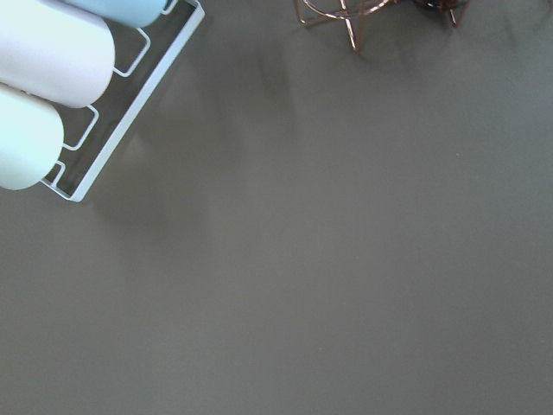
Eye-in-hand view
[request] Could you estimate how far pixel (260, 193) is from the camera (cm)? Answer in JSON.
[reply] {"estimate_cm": 36.2}
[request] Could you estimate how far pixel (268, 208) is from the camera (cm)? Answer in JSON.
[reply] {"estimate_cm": 35.9}
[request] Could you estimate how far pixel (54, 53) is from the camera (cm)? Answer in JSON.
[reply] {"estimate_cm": 27.1}
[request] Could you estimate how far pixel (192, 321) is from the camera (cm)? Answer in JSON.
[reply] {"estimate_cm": 35.5}
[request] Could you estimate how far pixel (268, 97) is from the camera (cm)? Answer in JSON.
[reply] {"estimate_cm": 37.3}
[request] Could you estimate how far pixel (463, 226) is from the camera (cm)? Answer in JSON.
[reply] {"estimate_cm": 33.3}
